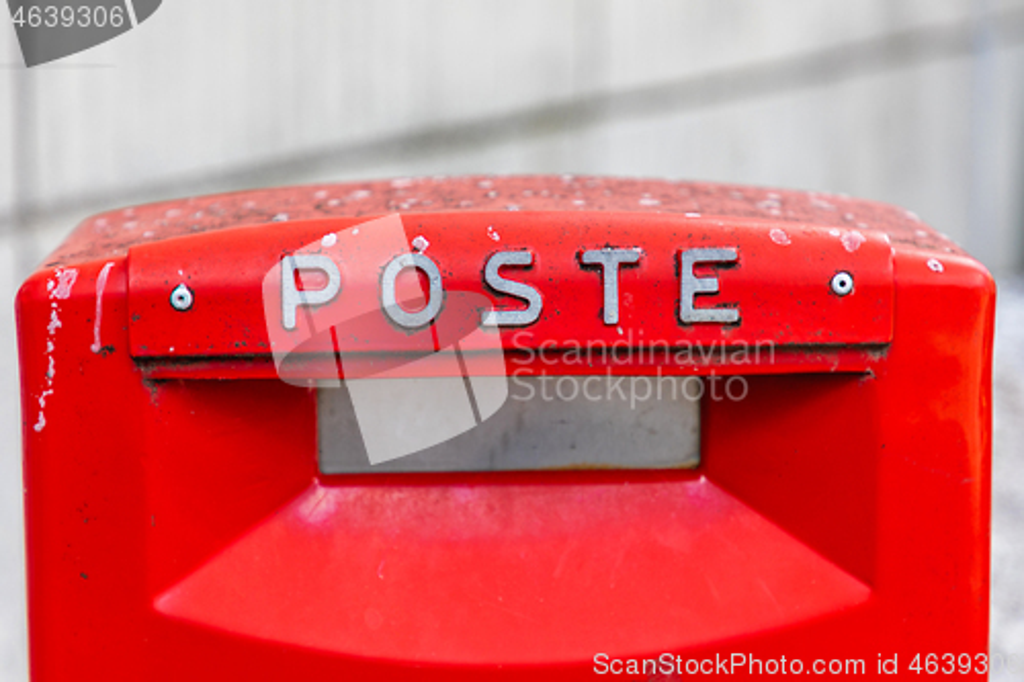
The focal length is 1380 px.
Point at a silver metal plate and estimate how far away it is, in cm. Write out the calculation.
Location: (506, 424)
Endpoints: (318, 424), (699, 420)
Span in pixels = √((699 − 318)² + (424 − 420)²) = 381 px
Actual span ≈ 17.0 cm
Depth = focal length × actual span / span in pixels = 1380 × 17.0 / 381 = 61.6 cm
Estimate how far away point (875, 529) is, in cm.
59.3
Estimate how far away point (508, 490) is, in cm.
61.3
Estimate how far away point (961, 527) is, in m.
0.59
